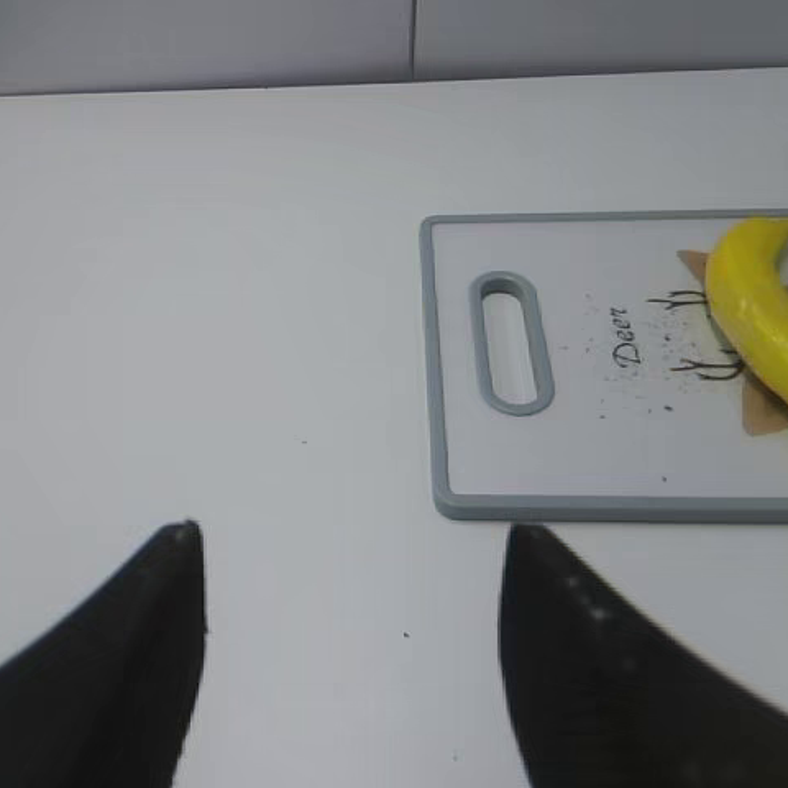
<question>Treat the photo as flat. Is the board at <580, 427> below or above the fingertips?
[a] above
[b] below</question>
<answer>[a]</answer>
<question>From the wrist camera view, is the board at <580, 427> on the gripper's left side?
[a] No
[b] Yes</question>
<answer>[a]</answer>
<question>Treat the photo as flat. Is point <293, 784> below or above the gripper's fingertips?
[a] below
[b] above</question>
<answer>[a]</answer>
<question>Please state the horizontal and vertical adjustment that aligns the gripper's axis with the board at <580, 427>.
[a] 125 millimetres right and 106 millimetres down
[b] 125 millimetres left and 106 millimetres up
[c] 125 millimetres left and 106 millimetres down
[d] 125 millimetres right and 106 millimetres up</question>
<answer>[a]</answer>
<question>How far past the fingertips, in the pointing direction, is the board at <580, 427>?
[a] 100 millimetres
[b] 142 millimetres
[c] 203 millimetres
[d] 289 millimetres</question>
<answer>[d]</answer>
